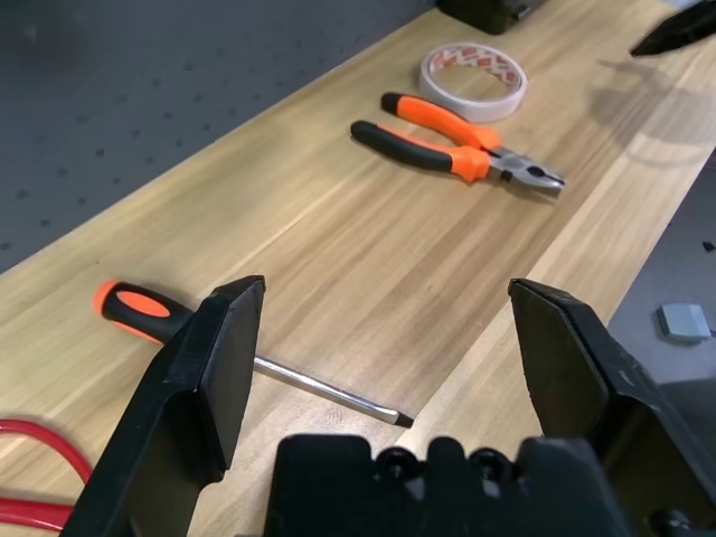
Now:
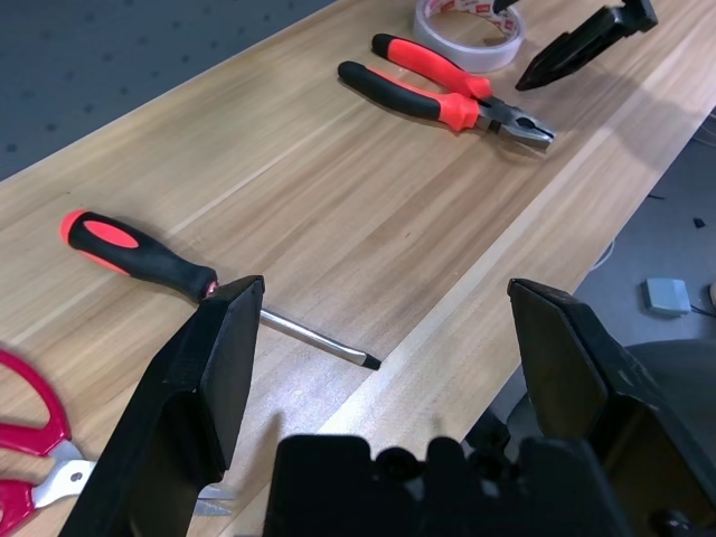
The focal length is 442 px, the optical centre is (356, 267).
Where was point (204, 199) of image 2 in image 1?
[228, 262]
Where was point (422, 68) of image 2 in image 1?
[431, 123]
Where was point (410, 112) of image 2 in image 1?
[422, 166]
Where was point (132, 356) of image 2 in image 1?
hidden
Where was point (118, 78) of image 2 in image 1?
[143, 151]
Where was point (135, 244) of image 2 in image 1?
[167, 313]
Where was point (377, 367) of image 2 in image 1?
[410, 425]
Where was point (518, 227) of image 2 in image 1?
[538, 274]
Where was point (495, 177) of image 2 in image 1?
[510, 225]
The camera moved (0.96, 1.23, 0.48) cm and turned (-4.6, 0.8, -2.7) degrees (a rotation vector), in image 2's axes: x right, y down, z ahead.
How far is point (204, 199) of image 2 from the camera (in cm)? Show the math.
Same point in image 1: (228, 262)
Lens distortion: small
Corrected for the turn = (228, 262) rotated by (4.6, -0.8, 2.7) degrees = (222, 220)
Shift in y = 220 - 199 = 21 px
Pixels from centre = 220 - 267 = -47 px
Depth = (focal length * move down - pixels from centre * move ahead) / shift = (442 * 1.23 - (-47) * 0.48) / 21 = (543.66 - (-22.56)) / 21 = 566.22 / 21 = 27.0 cm
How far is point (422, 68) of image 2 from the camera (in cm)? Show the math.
Same point in image 1: (431, 123)
Lens distortion: small
Corrected for the turn = (431, 123) rotated by (4.6, -0.8, 2.7) degrees = (435, 87)
Shift in y = 87 - 68 = 19 px
Pixels from centre = 87 - 267 = -180 px
Depth = (focal length * move down - pixels from centre * move ahead) / shift = (442 * 1.23 - (-180) * 0.48) / 19 = (543.66 - (-86.4)) / 19 = 630.06 / 19 = 33.2 cm
